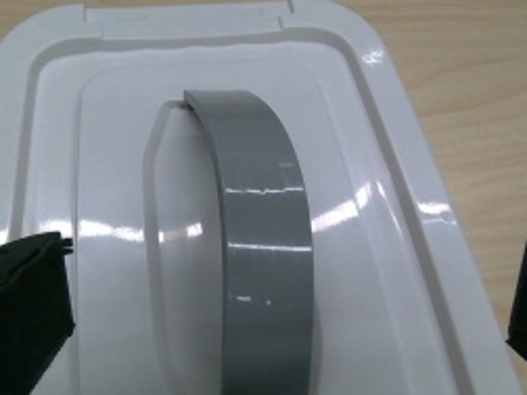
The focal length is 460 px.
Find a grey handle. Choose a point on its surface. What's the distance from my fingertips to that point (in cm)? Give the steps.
Where the fingertips would meet: pixel (287, 256), depth ≈ 11.4 cm
Grey handle: pixel (266, 258), depth ≈ 11.7 cm
Forward = object depth - fingertip depth = 11.7 - 11.4 = 0.3 cm
Right of the fingertips ≈ -0.5 cm
Down from the fingertips ≈ 0.1 cm
Straight-line distance = √(forward² + right² + down²) = √(0.3² + (-0.5)² + 0.1²) = 0.6 cm
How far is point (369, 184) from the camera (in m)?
0.18
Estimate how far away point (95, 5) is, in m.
0.21
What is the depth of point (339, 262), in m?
0.16
